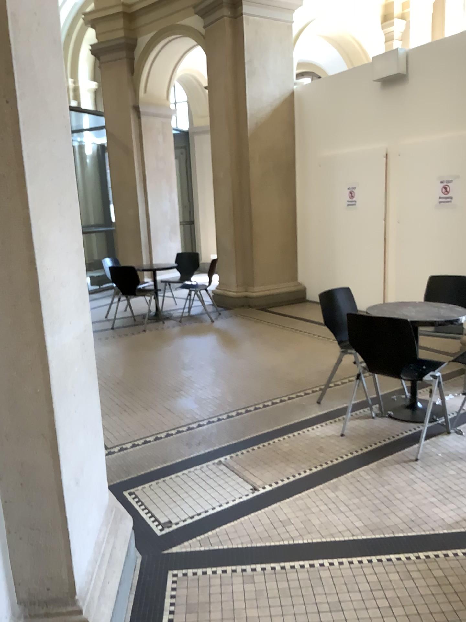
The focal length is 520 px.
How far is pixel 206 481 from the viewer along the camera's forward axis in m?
2.83

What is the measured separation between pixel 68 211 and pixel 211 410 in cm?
235

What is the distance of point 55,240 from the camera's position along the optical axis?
163 cm

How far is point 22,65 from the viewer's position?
140 cm

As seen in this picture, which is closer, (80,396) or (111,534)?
(80,396)

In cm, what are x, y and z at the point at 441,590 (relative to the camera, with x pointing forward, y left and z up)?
(197, -79, -106)

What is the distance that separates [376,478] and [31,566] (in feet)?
5.96

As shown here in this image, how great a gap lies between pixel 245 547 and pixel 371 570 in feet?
1.75

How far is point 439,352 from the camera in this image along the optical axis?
3334mm

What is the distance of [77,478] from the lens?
174 centimetres

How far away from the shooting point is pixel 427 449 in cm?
308

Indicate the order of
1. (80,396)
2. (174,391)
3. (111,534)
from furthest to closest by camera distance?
1. (174,391)
2. (111,534)
3. (80,396)

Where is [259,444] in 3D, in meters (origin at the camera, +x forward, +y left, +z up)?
(3.24, -0.16, -0.84)

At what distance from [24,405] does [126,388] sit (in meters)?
2.92

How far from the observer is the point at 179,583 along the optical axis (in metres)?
2.06

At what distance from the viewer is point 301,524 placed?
2.40 meters

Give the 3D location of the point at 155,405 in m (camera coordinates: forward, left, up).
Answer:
(3.97, 0.60, -0.74)

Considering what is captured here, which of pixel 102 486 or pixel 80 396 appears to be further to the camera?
pixel 102 486

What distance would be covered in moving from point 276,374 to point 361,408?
0.99m

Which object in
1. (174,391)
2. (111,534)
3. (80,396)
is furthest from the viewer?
(174,391)

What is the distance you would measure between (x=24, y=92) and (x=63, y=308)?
0.64 m

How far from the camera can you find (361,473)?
9.28 ft
